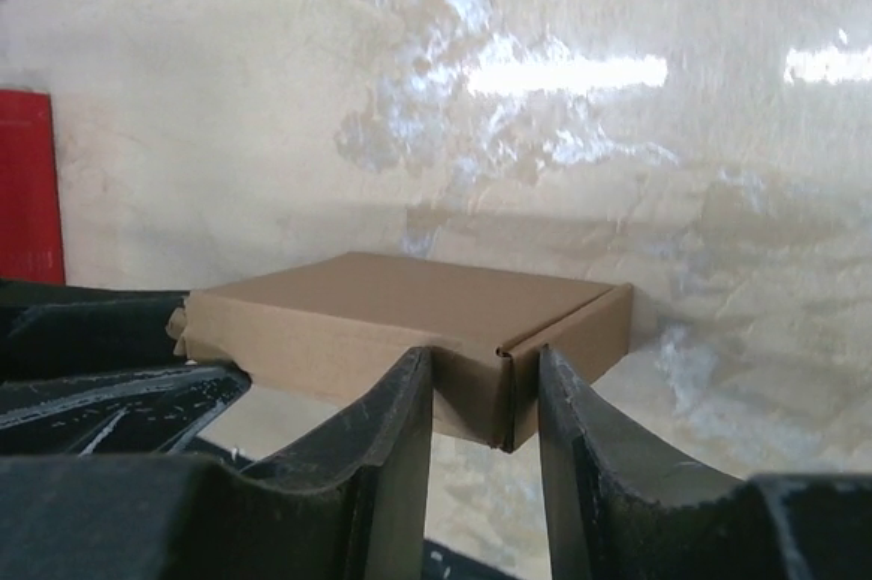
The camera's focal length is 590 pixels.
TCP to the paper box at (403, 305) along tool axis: 3 centimetres
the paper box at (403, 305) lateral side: left
